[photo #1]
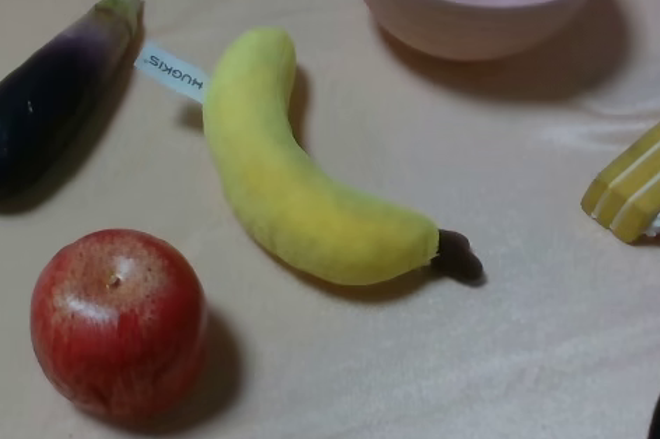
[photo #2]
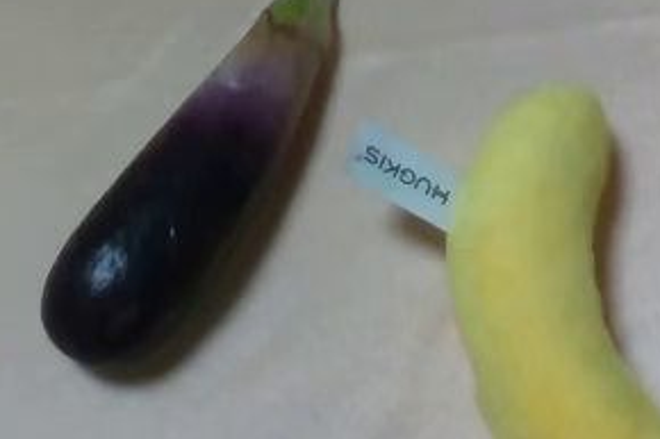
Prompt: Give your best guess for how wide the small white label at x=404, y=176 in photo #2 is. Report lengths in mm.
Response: 18 mm

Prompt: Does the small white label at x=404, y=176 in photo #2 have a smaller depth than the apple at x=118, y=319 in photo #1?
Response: Nope

